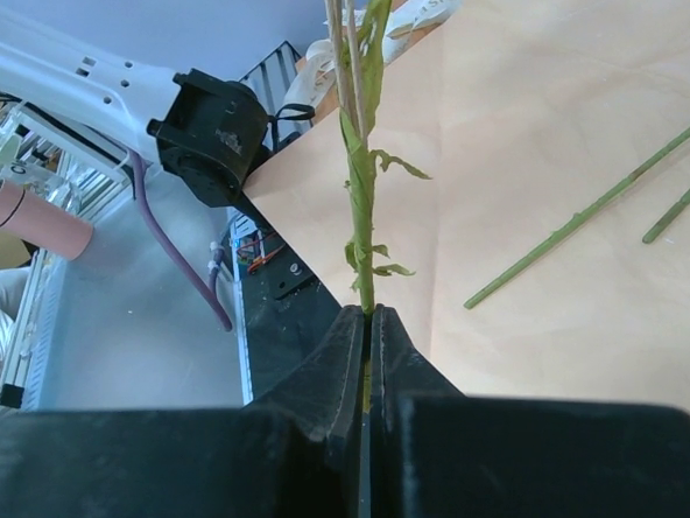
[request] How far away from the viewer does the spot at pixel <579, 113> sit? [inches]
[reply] 13.7 inches
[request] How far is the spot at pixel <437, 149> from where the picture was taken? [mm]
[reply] 412 millimetres
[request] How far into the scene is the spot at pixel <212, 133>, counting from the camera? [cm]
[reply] 38.4 centimetres
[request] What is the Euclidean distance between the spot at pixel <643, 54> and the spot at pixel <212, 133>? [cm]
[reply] 31.6 centimetres
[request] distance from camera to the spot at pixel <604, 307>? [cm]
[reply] 27.7 centimetres
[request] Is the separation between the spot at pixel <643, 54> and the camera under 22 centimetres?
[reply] No
